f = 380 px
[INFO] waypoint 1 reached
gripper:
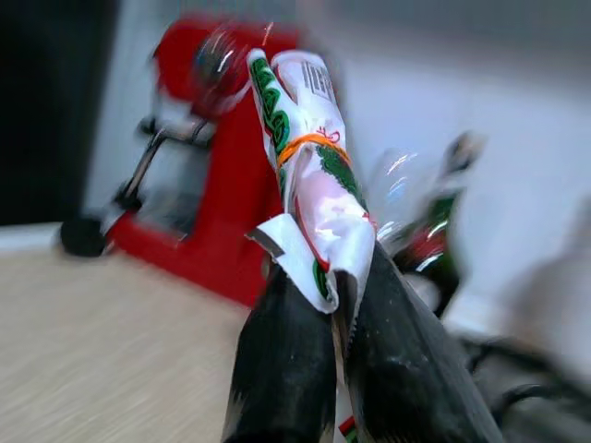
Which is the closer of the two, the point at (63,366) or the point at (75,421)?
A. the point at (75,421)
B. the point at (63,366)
A
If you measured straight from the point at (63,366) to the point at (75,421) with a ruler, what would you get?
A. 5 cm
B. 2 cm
A
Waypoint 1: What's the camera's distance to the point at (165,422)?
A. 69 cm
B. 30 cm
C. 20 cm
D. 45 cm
C
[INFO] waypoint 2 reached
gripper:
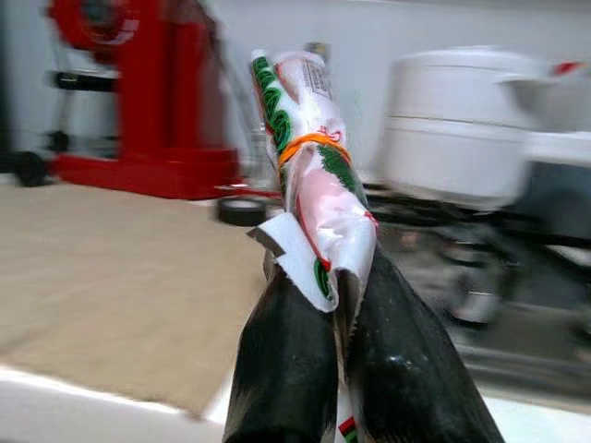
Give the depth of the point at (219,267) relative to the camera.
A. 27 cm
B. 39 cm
A
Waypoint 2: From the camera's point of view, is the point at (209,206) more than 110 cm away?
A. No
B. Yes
A
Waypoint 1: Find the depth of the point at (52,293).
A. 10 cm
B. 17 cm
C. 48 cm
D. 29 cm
D
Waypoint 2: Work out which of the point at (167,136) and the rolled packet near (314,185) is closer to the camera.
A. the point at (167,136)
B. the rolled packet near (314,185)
B
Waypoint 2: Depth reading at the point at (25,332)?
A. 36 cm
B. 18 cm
B
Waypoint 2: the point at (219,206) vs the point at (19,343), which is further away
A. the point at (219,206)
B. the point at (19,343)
A
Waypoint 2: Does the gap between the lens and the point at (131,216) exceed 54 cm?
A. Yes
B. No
B
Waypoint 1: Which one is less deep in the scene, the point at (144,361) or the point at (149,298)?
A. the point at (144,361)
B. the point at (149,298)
A
